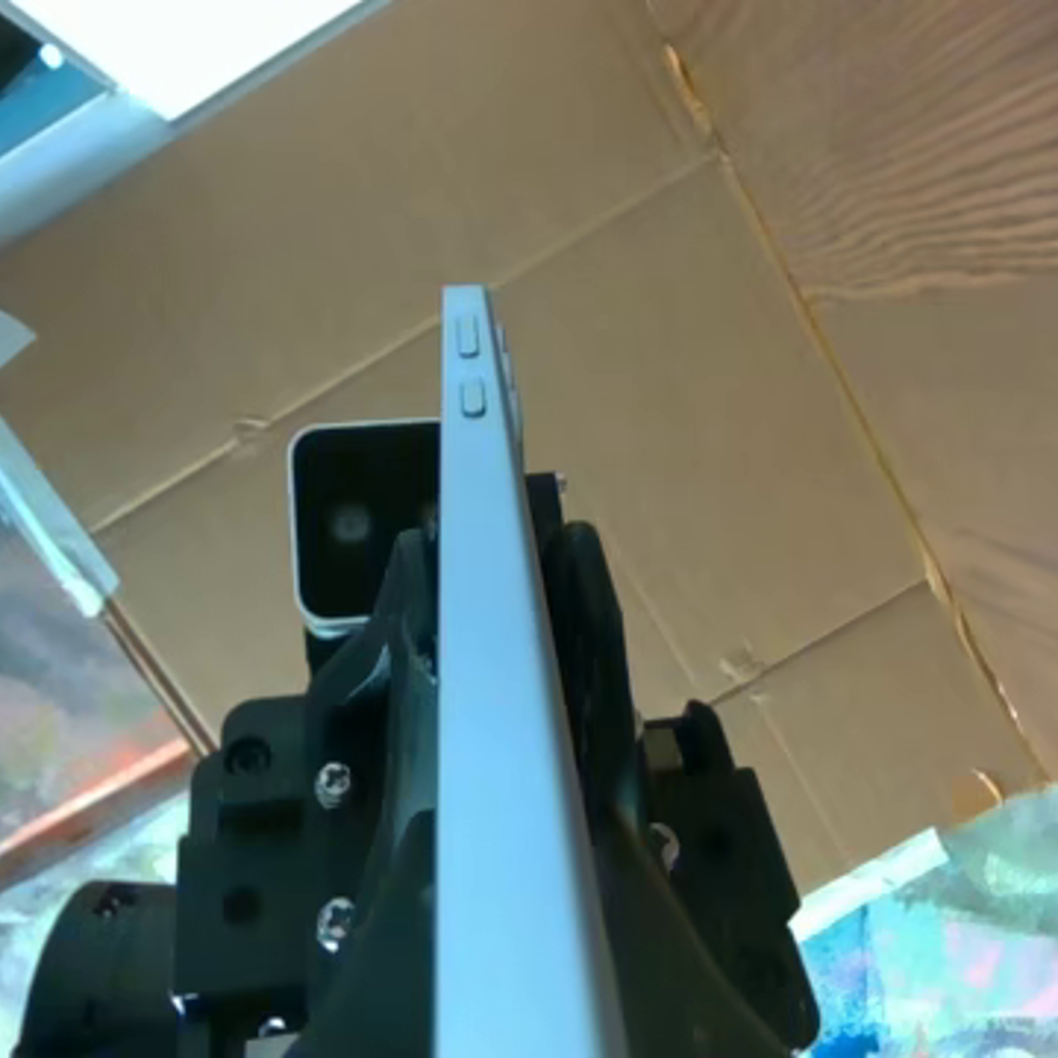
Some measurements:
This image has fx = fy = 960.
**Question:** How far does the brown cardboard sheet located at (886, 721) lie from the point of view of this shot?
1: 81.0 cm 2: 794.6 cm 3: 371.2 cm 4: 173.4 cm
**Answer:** 1: 81.0 cm

